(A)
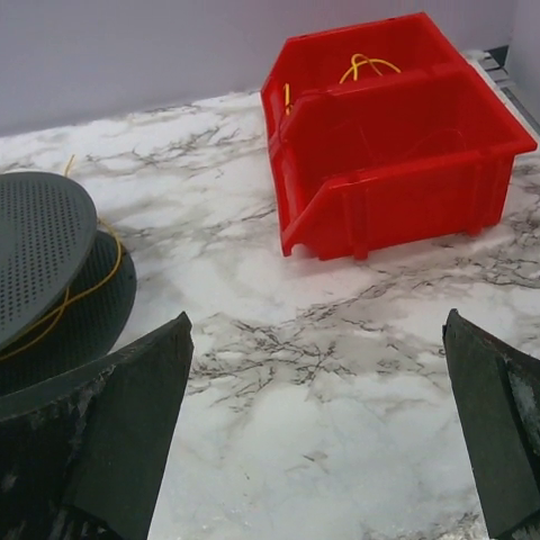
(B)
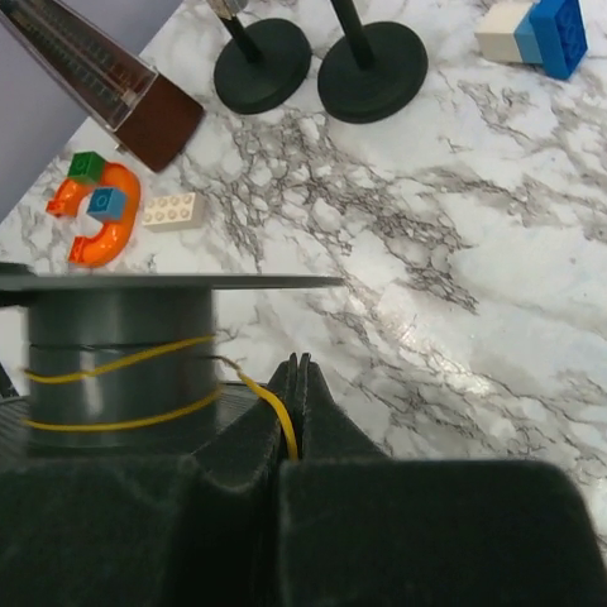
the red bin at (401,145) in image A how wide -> roughly 195mm
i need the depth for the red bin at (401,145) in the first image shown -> It's 396mm away.
